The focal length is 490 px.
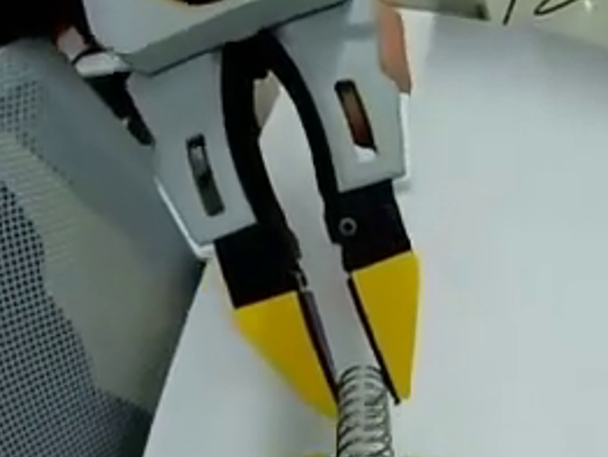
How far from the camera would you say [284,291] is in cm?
14.8

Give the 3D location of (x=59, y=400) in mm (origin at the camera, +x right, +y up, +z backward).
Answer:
(-132, -89, -227)

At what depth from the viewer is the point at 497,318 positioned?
10.28 inches

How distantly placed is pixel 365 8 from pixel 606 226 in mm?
240

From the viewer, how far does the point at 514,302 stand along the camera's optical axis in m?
0.265

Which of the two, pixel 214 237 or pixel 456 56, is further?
pixel 456 56

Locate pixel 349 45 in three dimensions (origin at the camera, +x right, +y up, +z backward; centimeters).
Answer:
(1.3, 5.8, -14.7)

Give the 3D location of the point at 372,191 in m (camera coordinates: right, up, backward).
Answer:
(0.020, 0.011, -0.147)

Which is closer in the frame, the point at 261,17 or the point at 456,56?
the point at 261,17

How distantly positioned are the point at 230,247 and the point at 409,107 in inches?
9.80

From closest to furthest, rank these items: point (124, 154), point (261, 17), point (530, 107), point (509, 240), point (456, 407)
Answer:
1. point (261, 17)
2. point (456, 407)
3. point (124, 154)
4. point (509, 240)
5. point (530, 107)

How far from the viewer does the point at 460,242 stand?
0.291 m

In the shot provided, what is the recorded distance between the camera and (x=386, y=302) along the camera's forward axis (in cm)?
14.6

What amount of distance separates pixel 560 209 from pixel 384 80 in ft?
0.689

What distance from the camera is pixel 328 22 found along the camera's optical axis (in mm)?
146

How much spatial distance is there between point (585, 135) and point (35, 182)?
367mm

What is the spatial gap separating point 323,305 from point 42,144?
176mm

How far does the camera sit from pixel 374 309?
146 millimetres

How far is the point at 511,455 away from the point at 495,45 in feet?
1.112

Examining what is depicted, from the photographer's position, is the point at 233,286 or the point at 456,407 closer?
the point at 233,286

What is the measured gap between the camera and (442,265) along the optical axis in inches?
11.17

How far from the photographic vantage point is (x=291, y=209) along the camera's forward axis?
1.043 feet

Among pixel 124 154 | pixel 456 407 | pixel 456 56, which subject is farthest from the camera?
pixel 456 56
